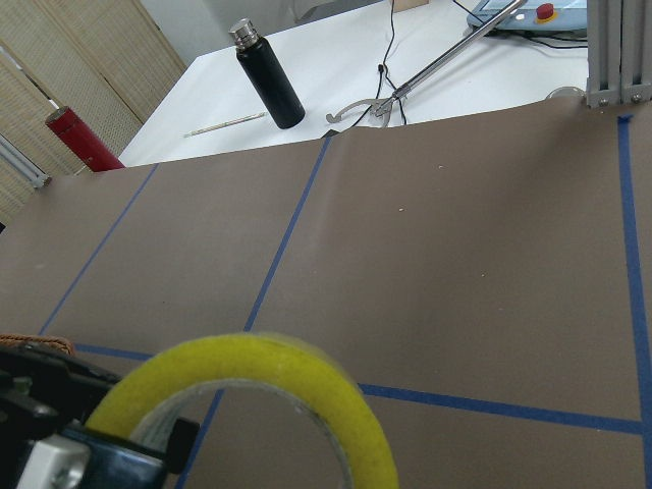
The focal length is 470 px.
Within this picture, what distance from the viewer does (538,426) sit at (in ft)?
1.220

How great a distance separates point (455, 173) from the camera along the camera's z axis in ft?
1.924

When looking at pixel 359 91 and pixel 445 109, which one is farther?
pixel 359 91

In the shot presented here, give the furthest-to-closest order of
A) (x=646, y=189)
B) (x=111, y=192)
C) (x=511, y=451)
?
(x=111, y=192), (x=646, y=189), (x=511, y=451)

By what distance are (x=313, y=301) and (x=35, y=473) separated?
420mm

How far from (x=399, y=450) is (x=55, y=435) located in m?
0.315

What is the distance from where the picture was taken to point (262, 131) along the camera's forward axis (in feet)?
3.485

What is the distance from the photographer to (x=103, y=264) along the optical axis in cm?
80.0

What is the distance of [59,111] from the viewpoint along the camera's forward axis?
3.446 feet

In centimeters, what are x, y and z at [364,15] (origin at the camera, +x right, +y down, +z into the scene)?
(9.9, -59.1, 122.1)

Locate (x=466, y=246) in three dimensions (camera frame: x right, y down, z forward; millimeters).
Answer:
(152, 3, 511)

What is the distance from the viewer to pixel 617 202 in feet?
1.530

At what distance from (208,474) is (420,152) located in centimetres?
46.3

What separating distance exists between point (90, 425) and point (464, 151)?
55.4 cm

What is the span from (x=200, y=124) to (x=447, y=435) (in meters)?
1.047

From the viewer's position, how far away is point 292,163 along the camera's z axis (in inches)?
29.53

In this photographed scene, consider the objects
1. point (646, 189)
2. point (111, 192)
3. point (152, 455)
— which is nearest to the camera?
point (152, 455)

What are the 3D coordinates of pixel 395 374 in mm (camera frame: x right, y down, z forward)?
(67, 126, 451)

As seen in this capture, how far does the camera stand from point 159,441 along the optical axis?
0.151 metres

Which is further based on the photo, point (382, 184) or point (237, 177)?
point (237, 177)

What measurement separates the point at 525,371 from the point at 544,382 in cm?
1.7

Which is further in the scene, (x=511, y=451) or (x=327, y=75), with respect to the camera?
(x=327, y=75)

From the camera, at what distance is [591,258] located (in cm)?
44.1
